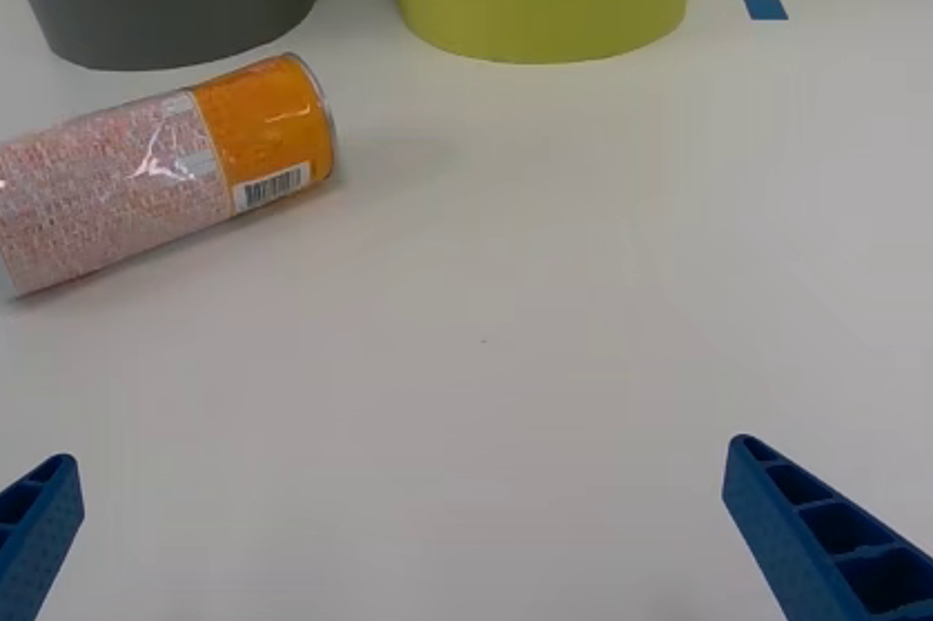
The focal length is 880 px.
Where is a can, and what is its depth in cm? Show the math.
Pixel: (90, 194)
Edges: (120, 107), (165, 243)
Span in the image = √((165 - 120)² + (243 - 107)²) = 143 px
True span ≈ 5.0 cm
Depth = focal length · true span / span in the image = 880 · 5.0 / 143 = 30.8 cm
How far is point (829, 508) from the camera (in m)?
0.127
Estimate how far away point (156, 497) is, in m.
0.237
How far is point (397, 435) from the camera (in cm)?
24.9
